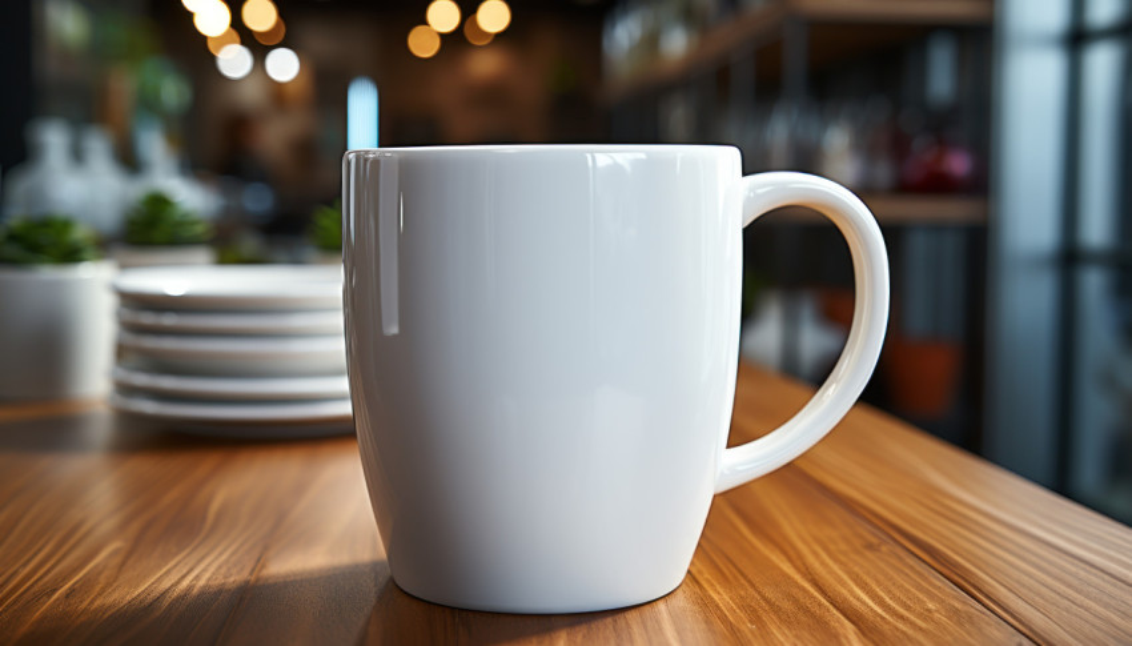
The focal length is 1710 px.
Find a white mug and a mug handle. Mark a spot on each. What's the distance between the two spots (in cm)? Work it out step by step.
White mug: pixel (566, 361), depth ≈ 36.0 cm
Mug handle: pixel (859, 332), depth ≈ 38.9 cm
Difference across the image ≈ 6.7 cm
Depth difference = 38.9 - 36.0 = 2.9 cm
Straight-line distance = √(difference across the image² + depth difference²) = √(6.7² + 2.9²) = 7.3 cm
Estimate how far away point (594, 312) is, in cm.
35.9
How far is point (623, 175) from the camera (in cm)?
36.0
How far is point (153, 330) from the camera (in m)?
0.546
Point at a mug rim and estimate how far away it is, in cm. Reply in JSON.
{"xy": [553, 149], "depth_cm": 35.6}
